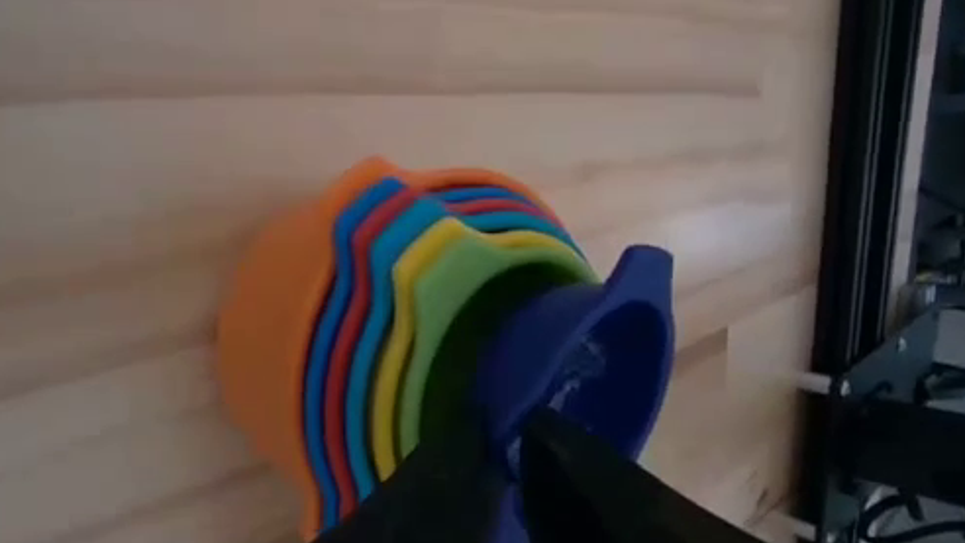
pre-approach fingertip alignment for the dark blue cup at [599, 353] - right: 21 mm, up: 4 mm
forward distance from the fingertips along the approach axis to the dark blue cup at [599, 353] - 26 mm
